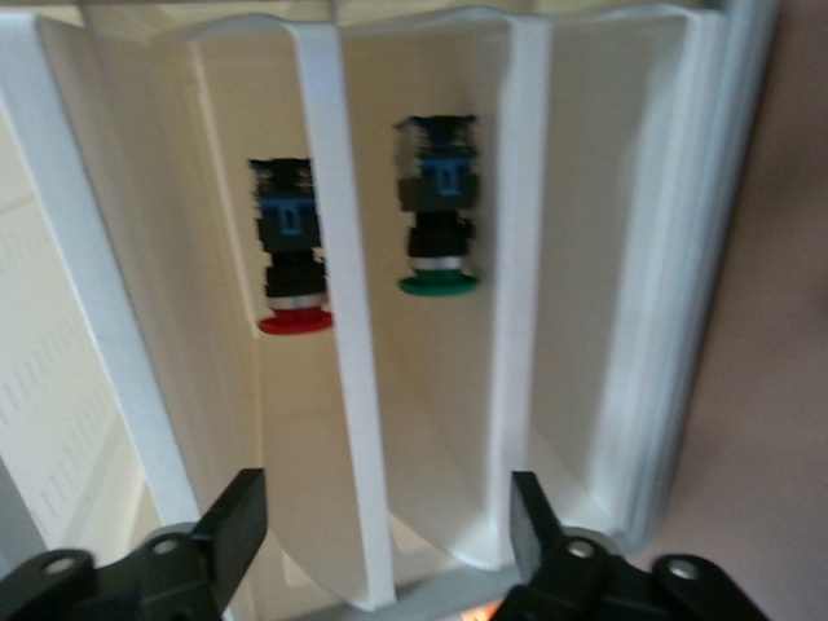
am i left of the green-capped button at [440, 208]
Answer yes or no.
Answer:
Yes
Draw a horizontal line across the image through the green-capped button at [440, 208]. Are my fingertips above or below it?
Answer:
Below
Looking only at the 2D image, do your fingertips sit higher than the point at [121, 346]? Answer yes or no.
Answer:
No
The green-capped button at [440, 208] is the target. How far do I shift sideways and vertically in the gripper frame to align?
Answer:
20 mm to the right, 104 mm up
